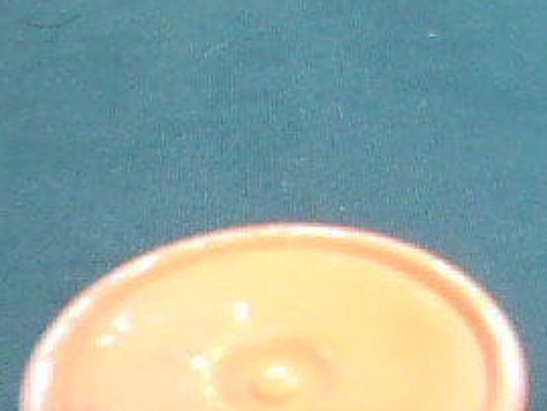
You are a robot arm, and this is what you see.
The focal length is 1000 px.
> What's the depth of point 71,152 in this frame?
approx. 58.0cm
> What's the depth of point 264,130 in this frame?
approx. 59.8cm
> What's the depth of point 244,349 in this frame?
approx. 9.5cm
